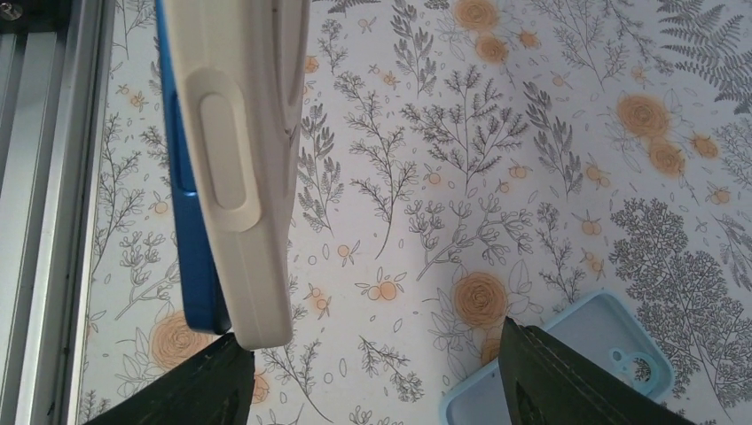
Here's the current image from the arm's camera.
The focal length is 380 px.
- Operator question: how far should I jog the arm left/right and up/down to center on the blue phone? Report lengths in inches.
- 1.6 inches left / 0.5 inches up
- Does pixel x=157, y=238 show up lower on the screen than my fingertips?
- no
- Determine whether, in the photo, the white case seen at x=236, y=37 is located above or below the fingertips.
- above
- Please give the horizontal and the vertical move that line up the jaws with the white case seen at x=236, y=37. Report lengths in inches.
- 0.8 inches left / 2.8 inches up
